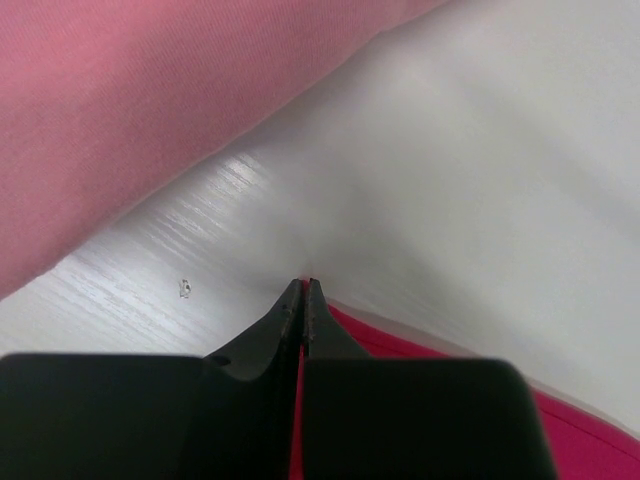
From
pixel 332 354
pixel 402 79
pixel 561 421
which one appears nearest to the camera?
pixel 332 354

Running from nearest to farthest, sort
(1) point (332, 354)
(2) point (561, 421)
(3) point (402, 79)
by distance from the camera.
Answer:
(1) point (332, 354) → (3) point (402, 79) → (2) point (561, 421)

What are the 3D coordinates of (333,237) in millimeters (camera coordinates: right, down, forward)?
(5, -2, 151)

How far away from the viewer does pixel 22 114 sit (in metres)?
0.077

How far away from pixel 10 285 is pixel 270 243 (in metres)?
0.079

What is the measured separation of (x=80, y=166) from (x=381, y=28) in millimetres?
81

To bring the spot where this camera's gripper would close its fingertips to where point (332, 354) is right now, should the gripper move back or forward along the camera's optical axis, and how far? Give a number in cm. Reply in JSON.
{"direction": "back", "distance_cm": 6.8}

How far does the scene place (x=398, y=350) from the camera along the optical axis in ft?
0.522

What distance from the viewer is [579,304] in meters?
0.165

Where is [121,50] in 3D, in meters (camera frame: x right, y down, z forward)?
(-0.038, -0.037, 0.075)

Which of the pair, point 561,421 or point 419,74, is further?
point 561,421

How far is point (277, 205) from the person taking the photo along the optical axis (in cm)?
14.7

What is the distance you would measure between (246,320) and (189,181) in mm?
57

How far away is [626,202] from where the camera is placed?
157mm

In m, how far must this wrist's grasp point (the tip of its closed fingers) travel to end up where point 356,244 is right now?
0.026

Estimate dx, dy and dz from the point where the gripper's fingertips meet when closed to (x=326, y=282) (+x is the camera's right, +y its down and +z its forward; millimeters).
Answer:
(9, -1, 5)

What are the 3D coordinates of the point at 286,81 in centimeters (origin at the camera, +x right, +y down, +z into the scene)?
(-0.8, -3.9, 9.4)

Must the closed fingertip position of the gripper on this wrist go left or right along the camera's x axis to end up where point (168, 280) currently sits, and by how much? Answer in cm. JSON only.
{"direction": "left", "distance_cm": 5.2}

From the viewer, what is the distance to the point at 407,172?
148 mm

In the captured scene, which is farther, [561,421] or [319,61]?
[561,421]

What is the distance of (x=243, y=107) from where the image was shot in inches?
3.65

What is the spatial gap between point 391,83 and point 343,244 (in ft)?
0.201

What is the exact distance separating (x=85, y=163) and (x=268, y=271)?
80mm

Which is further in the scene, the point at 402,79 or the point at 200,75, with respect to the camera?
the point at 402,79

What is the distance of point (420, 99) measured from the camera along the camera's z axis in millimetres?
143

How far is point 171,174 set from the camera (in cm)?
9.7

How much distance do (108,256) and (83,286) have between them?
0.051 ft
